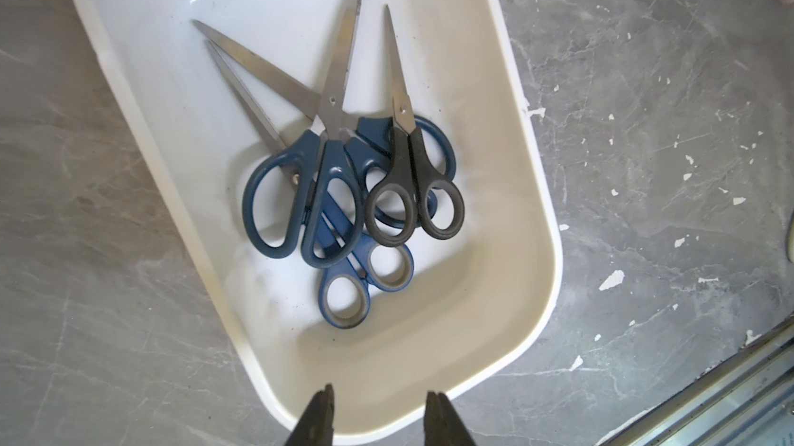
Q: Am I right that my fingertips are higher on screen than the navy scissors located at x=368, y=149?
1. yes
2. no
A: 2
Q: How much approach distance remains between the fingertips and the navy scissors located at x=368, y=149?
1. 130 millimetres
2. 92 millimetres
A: 1
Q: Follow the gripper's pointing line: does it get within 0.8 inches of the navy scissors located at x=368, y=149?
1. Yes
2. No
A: 2
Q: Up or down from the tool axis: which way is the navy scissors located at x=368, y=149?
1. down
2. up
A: 2
